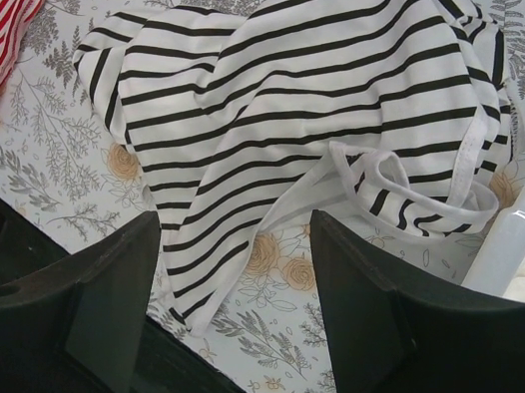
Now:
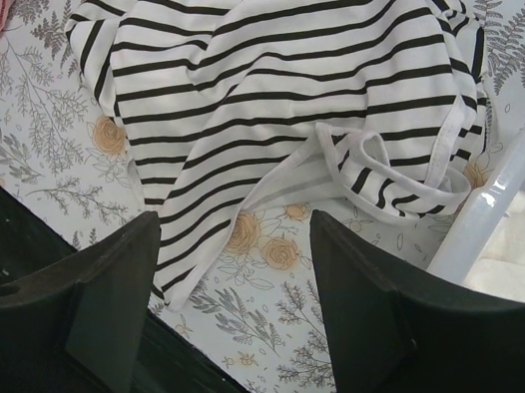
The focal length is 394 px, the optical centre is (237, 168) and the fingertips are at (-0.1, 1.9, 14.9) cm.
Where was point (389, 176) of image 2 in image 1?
[409, 197]
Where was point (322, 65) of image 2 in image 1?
[333, 80]
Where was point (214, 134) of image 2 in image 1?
[226, 157]
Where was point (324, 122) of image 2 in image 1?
[338, 140]
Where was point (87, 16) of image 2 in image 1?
[94, 45]
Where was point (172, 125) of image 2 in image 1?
[183, 150]
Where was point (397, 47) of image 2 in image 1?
[410, 59]
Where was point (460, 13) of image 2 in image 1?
[476, 18]
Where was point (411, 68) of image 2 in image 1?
[426, 80]
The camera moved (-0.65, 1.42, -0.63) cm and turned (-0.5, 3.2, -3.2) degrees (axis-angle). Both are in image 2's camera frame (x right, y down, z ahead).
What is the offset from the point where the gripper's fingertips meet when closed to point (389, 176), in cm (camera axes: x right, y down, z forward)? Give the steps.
Match in image 1: (409, 197)
Lens distortion: small
Corrected for the turn = (409, 197) rotated by (0.5, -3.2, 3.2) degrees = (382, 202)
Parallax in y = 202 - 176 = 26 px
Pixels from centre = 202 - 168 = 34 px
Depth = (focal length · move down - pixels from centre · move ahead) / parallax = (394 · 1.42 - 34 · (-0.63)) / 26 = (559.48 - (-21.42)) / 26 = 580.9 / 26 = 22.3 cm
Right of the camera = (x - centre x) · depth / focal length = (389 - 237) · 22.3 / 394 = 8.6 cm
Down from the camera = (y - centre y) · depth / focal length = (176 - 168) · 22.3 / 394 = 0.5 cm
Offset = (right, down, depth) - fingertips = (8.6, 0.5, 22.3) - (-0.1, 1.9, 14.9) = (8.7, -1.4, 7.4) cm
If I closed now, would that point be between the fingertips? no
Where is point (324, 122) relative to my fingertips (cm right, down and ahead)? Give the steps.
Match in image 1: (338, 140)
Lens distortion: small
Corrected for the turn = (338, 140) rotated by (0.5, -3.2, 3.2) degrees = (316, 142)
Parallax in y = 142 - 122 = 20 px
Pixels from centre = 142 - 168 = -26 px
Depth = (focal length · move down - pixels from centre · move ahead) / parallax = (394 · 1.42 - (-26) · (-0.63)) / 20 = (559.48 - 16.38) / 20 = 543.1 / 20 = 27.2 cm
Right of the camera = (x - centre x) · depth / focal length = (324 - 237) · 27.2 / 394 = 6.0 cm
Down from the camera = (y - centre y) · depth / focal length = (122 - 168) · 27.2 / 394 = -3.2 cm
Offset = (right, down, depth) - fingertips = (6.0, -3.2, 27.2) - (-0.1, 1.9, 14.9) = (6.1, -5.1, 12.3) cm
If I closed now, would that point be between the fingertips? no
